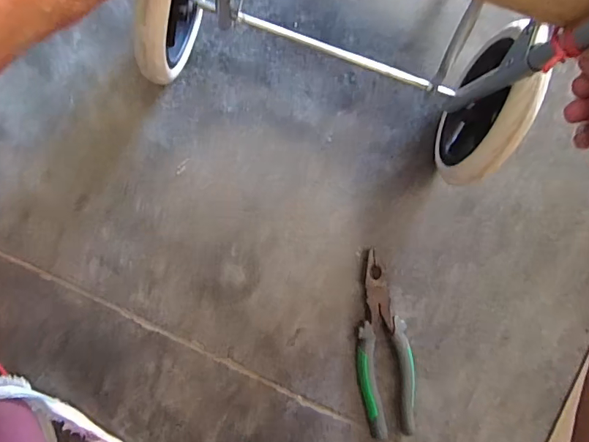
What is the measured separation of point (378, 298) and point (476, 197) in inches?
6.43

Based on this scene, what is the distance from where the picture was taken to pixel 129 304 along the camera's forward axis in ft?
1.482

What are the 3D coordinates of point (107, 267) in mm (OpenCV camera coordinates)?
(-200, 50, 449)

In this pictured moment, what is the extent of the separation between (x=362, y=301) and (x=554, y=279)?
0.228 metres

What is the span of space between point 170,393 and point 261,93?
34.1 centimetres

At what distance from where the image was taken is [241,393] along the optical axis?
0.468 meters

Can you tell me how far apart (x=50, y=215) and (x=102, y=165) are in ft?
0.245

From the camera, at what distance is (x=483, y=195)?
0.512 m

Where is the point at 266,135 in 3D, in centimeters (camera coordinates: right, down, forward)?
(-3.2, -9.0, 47.6)

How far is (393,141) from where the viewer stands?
0.499 m

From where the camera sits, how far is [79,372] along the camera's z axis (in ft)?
1.447

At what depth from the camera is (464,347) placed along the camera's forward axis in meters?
0.507

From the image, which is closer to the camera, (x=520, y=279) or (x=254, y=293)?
(x=254, y=293)

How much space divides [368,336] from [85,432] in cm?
32.0

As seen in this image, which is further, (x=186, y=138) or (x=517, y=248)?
(x=517, y=248)

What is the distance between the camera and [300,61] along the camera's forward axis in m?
0.487

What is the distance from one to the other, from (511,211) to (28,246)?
0.536 meters

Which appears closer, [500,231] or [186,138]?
[186,138]

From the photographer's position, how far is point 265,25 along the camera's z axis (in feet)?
1.320

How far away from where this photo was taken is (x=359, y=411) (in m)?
0.484

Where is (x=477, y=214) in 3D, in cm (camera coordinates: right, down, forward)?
(20.8, -0.5, 51.3)
